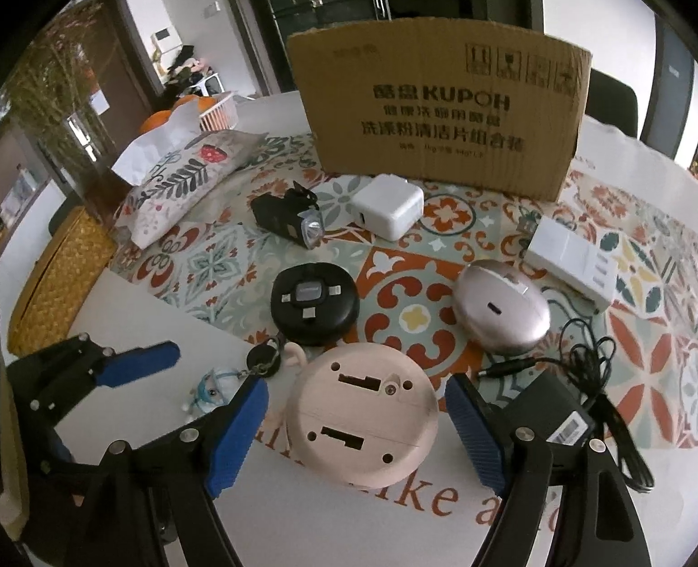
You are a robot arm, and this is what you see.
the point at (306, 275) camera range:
6.6 in.
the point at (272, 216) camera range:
8.6 in.
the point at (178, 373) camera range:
7.0 in.
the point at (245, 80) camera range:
53.3 in.
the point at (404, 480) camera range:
4.5 in.
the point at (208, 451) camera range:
2.5 in.
